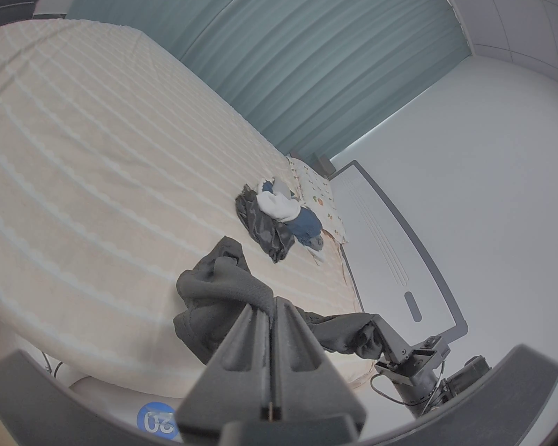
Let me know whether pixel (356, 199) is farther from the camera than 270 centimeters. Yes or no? no
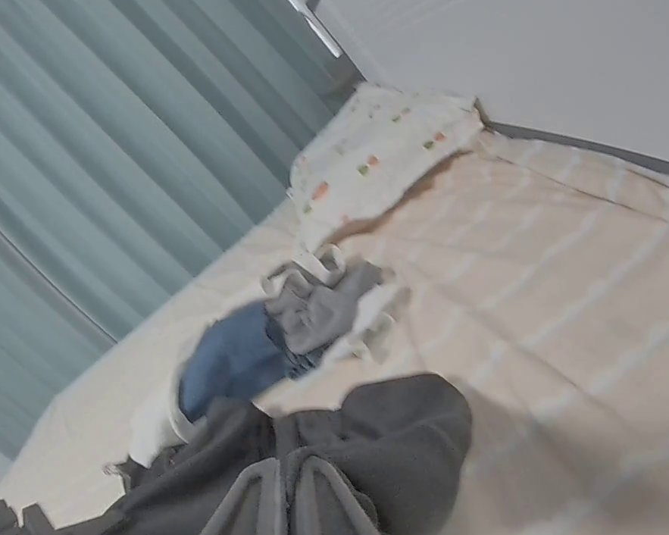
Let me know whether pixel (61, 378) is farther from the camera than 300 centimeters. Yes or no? no
